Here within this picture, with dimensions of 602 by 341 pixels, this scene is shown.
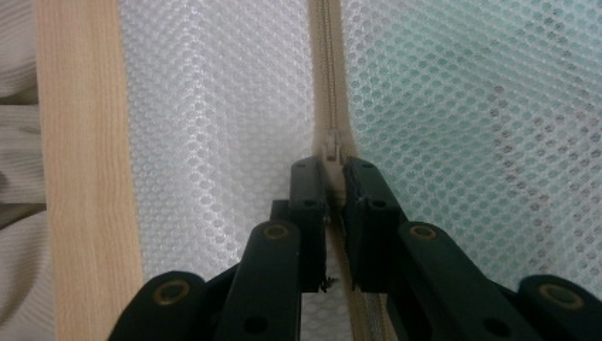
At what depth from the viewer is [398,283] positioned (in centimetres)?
7.1

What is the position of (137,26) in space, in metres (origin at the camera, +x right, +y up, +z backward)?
(-0.070, 0.061, -0.131)

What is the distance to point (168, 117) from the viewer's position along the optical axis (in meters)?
0.131

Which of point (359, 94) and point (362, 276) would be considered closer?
point (362, 276)

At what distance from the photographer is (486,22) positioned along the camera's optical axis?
0.117 metres

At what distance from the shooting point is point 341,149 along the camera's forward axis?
10.3cm

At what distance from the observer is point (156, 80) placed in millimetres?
131

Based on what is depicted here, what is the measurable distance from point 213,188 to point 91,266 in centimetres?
6.8

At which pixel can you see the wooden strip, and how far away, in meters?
(78,142), 0.139 meters

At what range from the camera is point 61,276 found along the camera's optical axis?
13.7 centimetres

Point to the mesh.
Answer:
(460, 91)

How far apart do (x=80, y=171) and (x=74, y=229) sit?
2.6 centimetres

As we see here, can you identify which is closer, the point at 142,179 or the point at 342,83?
the point at 342,83

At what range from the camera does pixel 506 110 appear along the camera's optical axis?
0.119m

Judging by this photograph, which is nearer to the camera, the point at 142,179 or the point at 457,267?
the point at 457,267

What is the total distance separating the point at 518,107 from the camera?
4.65 inches

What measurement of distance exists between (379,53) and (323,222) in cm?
7.9

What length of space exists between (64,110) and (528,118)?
0.197 meters

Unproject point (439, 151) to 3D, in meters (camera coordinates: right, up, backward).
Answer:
(0.056, 0.008, -0.124)
